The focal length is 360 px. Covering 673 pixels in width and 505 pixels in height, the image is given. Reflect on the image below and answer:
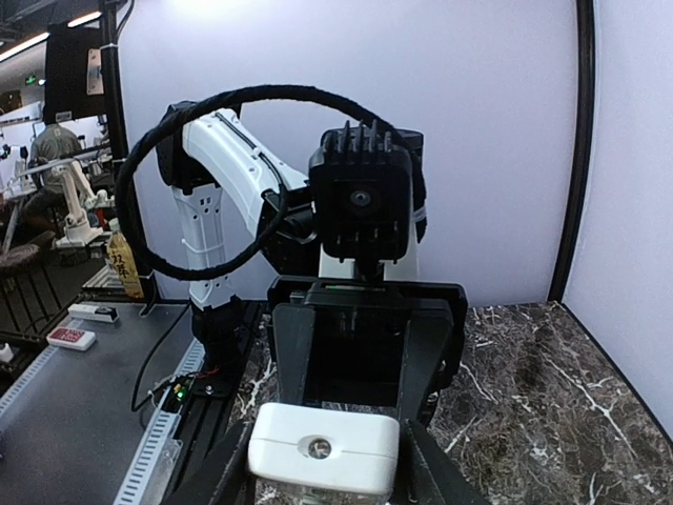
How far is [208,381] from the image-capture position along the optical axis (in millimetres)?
573

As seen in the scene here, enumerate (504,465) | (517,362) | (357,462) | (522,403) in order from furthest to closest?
(517,362) > (522,403) > (504,465) > (357,462)

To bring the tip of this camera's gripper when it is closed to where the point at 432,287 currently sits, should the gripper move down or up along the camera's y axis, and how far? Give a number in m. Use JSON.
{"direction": "up", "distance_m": 0.034}

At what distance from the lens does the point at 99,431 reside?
453 millimetres

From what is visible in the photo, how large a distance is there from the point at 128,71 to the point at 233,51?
0.784 feet

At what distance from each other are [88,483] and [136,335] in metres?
0.379

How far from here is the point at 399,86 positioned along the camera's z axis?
62.6 cm

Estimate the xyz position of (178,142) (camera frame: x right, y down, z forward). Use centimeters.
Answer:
(-18.5, -13.8, 40.9)

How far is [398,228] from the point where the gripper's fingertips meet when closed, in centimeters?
8.3

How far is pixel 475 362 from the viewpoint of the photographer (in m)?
0.598

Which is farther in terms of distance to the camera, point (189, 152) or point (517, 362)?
point (517, 362)

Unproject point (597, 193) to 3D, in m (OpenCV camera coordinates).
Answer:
(0.590, -0.131, 0.624)

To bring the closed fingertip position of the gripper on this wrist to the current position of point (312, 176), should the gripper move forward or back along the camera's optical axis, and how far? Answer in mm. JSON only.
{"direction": "forward", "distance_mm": 36}

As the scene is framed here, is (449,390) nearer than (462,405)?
No

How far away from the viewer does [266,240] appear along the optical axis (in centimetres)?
29.2

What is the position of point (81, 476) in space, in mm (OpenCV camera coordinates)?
(-357, 324, 371)

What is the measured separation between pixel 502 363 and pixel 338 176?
1.973 ft

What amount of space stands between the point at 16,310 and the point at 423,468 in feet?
7.985

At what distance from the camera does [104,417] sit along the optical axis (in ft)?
1.586

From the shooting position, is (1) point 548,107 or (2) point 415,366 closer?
(2) point 415,366

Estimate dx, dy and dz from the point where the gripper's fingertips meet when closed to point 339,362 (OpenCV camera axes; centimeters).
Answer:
(0.6, 0.4, 8.5)

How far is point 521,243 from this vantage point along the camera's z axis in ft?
2.485

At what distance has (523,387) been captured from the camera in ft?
1.714

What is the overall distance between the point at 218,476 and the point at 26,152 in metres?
4.225

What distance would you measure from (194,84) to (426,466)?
73.6 cm

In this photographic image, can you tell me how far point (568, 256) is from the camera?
2.429 ft

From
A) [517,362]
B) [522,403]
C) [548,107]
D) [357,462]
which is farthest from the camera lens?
[548,107]
